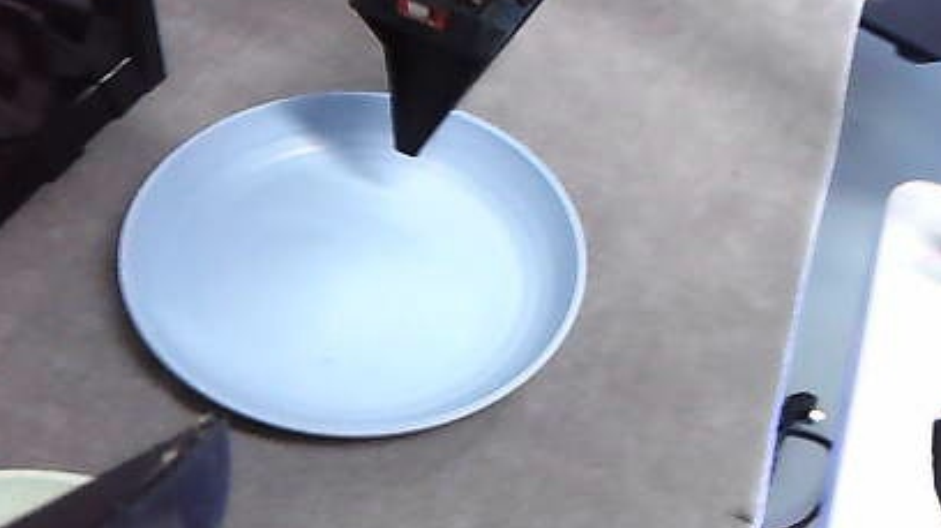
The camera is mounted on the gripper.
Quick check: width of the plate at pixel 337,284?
Something like 20.0 cm.
